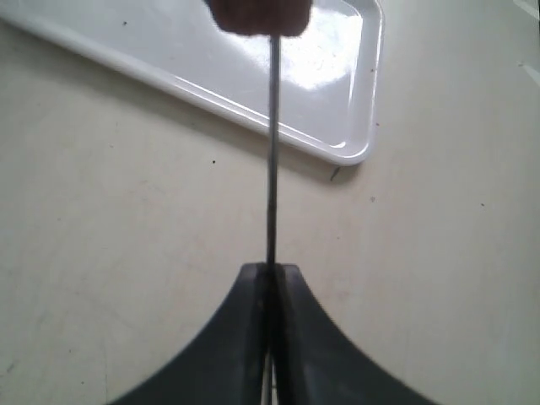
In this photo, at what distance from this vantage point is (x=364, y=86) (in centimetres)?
32.7

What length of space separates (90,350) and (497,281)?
270mm

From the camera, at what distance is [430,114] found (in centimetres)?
35.3

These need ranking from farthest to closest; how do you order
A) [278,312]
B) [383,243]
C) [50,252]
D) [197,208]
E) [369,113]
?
[369,113] → [383,243] → [197,208] → [50,252] → [278,312]

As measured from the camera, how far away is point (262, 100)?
0.281m

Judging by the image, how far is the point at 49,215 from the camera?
0.659ft

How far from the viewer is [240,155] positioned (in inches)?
10.18

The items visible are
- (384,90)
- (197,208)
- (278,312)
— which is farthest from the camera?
(384,90)

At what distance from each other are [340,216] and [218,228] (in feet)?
0.275

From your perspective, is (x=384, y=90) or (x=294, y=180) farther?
(x=384, y=90)

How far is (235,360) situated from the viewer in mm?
70

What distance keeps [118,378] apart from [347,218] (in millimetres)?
159

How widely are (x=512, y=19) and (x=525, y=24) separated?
0.072 ft

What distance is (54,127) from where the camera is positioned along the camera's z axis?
0.720 feet

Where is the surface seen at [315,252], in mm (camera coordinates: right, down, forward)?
(29, 42, 251)

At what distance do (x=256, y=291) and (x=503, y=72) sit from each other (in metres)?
0.435

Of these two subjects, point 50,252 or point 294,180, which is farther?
point 294,180

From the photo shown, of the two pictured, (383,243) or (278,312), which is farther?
(383,243)

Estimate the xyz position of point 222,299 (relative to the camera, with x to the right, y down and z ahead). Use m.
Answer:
(-0.024, 0.060, 0.217)

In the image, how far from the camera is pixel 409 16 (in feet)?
1.325

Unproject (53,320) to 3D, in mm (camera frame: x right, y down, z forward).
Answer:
(-94, 60, 184)

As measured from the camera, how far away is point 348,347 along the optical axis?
0.076m

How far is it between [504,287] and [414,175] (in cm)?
10.1
